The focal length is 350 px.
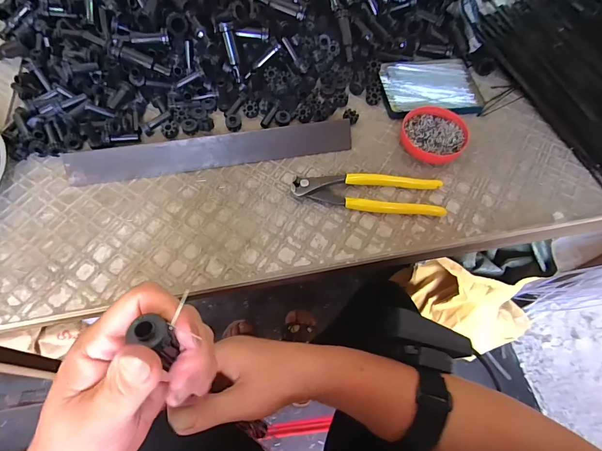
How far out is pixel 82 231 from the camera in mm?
362

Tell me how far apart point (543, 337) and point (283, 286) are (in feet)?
2.459

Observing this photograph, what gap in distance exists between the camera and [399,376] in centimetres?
27.6

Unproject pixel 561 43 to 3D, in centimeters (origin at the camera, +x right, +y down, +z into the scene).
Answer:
(36.5, -25.5, 49.4)

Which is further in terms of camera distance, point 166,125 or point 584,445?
point 166,125

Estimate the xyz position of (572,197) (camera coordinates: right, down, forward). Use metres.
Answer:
(0.317, -0.032, 0.412)

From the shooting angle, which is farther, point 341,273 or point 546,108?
point 341,273

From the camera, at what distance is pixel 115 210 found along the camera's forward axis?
375 millimetres

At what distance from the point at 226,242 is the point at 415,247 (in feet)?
0.640

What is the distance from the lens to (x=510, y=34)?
1.708ft

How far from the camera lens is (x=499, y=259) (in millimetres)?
665

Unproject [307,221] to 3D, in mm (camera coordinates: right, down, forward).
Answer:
(7, -4, 377)

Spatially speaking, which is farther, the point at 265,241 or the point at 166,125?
the point at 166,125

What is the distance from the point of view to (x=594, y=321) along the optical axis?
2.670ft

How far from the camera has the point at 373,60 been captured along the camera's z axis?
480 mm

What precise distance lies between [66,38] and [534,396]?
4.438ft

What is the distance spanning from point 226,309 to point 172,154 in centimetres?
79.6

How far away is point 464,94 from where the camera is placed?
49.2cm

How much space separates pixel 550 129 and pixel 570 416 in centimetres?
86.7

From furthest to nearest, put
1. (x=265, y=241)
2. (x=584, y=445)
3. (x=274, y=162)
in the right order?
(x=274, y=162) > (x=265, y=241) > (x=584, y=445)

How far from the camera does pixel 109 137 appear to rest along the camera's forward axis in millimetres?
406

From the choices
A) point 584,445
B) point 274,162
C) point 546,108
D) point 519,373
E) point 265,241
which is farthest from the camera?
point 519,373

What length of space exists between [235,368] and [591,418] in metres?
1.042
